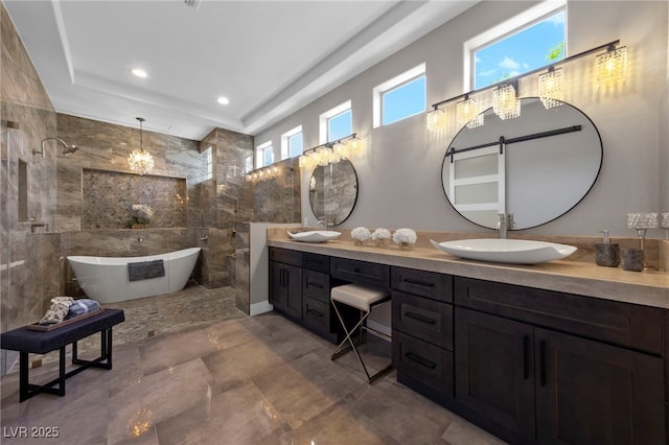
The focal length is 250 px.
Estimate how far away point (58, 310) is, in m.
1.719
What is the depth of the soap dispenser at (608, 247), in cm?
129.6
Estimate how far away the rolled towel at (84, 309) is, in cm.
184.8
